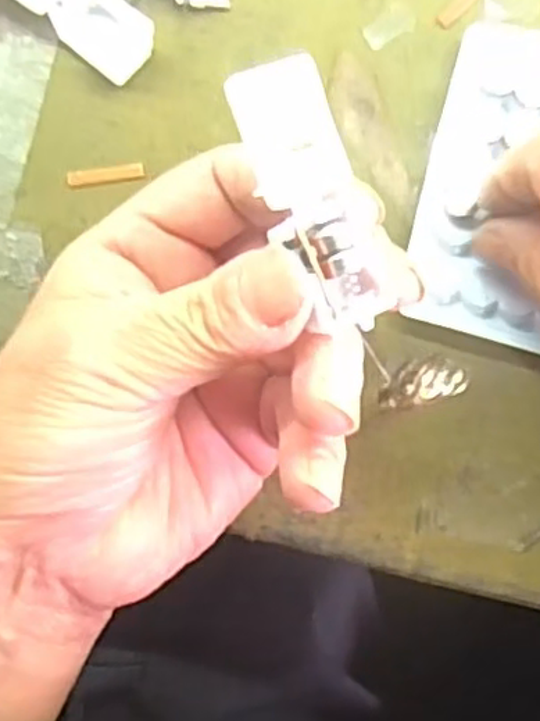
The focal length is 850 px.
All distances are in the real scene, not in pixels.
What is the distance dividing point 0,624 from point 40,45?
0.165 meters

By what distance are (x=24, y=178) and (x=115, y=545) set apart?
0.373 ft

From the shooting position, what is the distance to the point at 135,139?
255 millimetres

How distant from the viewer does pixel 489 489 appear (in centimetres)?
24.7

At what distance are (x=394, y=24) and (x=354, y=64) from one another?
19 millimetres

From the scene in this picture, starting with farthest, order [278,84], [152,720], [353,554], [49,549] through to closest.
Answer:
[152,720]
[353,554]
[49,549]
[278,84]

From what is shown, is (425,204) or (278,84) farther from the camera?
(425,204)

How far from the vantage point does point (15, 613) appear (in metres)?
0.207

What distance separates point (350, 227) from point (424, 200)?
0.251 feet

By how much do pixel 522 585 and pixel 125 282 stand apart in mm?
143

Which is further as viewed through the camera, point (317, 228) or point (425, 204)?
point (425, 204)

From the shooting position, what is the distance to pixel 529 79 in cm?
25.2

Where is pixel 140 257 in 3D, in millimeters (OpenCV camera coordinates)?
(-31, -24, 204)

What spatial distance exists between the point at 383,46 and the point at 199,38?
5.7 cm

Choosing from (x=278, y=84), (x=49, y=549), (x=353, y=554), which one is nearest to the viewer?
(x=278, y=84)

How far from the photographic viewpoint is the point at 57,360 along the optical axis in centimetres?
18.3

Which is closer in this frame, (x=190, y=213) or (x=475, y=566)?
(x=190, y=213)

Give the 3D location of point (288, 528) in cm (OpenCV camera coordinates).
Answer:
(0.5, 4.8, 24.3)

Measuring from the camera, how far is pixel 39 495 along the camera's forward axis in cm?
18.5

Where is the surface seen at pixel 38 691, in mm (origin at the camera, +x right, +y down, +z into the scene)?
(-60, 86, 224)

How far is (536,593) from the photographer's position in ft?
0.801

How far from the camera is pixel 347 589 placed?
0.378 metres

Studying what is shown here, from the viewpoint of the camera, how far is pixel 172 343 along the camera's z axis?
17.7cm
